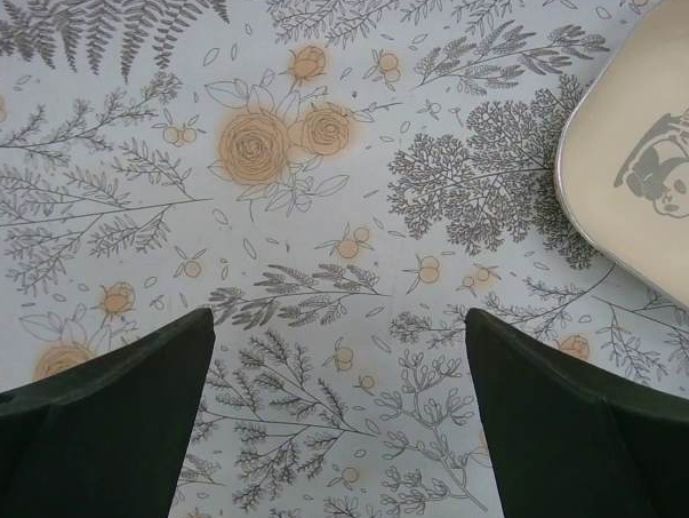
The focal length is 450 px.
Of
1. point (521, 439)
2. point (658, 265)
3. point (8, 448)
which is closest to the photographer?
point (8, 448)

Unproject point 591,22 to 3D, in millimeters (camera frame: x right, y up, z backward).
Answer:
(137, 131, -249)

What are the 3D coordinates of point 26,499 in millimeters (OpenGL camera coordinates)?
(-46, -35, -63)

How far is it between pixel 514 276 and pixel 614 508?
0.192 meters

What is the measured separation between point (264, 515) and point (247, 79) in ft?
0.816

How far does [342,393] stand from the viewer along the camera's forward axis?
0.832 feet

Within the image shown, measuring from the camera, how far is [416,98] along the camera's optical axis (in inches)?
9.87

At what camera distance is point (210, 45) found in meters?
0.252

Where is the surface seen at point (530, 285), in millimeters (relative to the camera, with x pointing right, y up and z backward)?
(104, -15, -251)

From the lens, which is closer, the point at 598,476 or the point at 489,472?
the point at 598,476

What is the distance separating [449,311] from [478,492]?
0.344 feet

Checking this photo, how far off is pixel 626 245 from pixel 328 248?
0.164 meters

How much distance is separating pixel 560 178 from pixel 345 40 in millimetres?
138

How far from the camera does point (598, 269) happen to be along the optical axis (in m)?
0.250

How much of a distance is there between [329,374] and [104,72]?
8.43 inches

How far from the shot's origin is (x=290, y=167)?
0.253 m

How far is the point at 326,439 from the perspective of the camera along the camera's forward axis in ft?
0.834

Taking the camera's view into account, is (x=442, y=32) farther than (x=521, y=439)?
Yes

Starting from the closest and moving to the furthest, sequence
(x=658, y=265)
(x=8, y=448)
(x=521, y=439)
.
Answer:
(x=8, y=448), (x=521, y=439), (x=658, y=265)

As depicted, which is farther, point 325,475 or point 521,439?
point 325,475

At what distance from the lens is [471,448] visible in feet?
0.830

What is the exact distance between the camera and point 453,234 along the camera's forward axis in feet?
0.826

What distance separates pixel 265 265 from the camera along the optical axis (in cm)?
25.4
